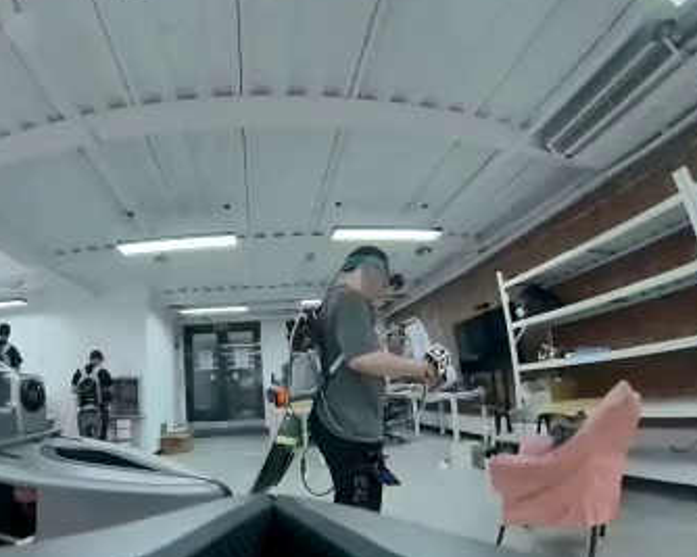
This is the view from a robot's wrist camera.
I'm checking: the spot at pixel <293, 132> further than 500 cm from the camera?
no
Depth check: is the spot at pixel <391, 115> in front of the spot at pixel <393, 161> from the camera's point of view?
yes
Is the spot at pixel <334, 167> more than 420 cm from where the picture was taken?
no
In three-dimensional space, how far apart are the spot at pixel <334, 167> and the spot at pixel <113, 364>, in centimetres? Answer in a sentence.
The distance separating the spot at pixel <334, 167> and the spot at pixel <113, 364> is roughly 389 cm.
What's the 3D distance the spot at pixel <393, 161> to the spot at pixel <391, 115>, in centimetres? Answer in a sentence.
Measured point to point, the spot at pixel <393, 161> and the spot at pixel <391, 115> are 62 cm apart.
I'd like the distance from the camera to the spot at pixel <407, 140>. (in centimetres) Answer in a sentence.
Along the camera's viewing axis, the spot at pixel <407, 140> is 241 cm out.
